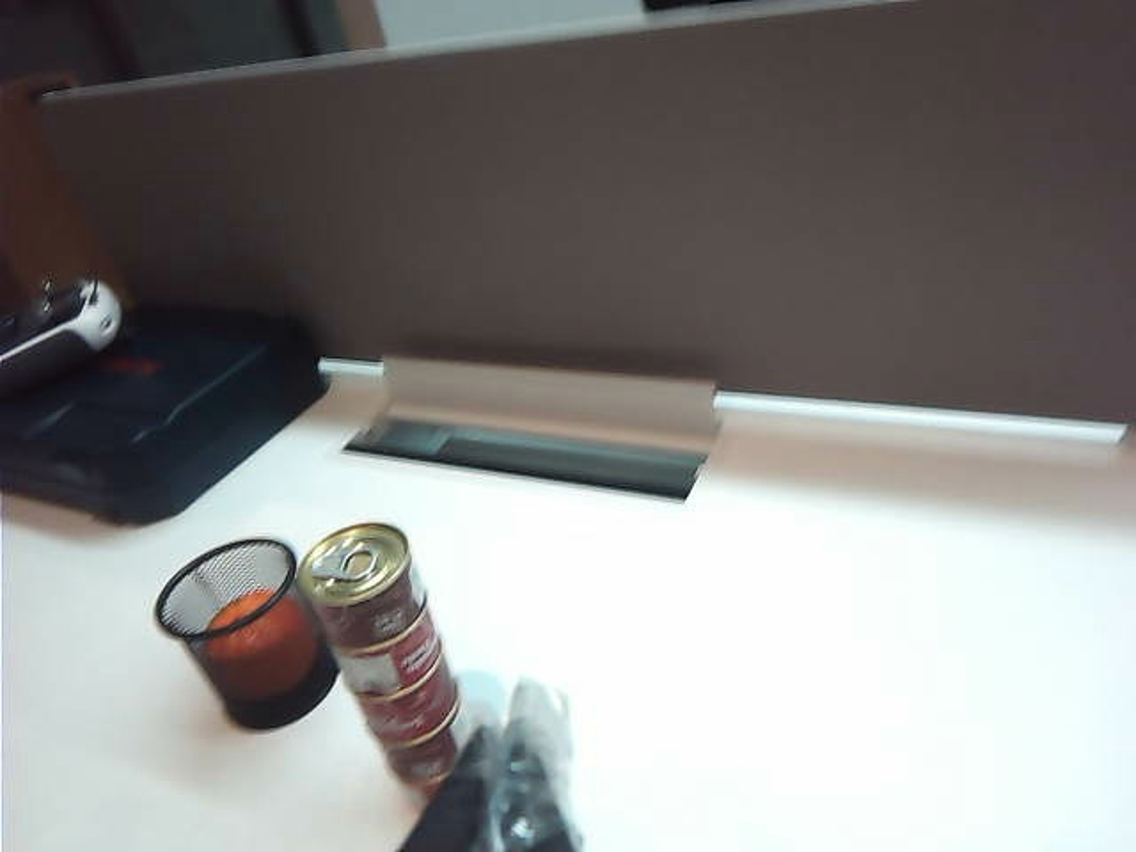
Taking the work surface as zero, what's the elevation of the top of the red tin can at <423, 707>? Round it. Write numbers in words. Four inches
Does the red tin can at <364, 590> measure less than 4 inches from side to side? Yes
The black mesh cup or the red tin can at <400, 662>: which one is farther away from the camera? The black mesh cup
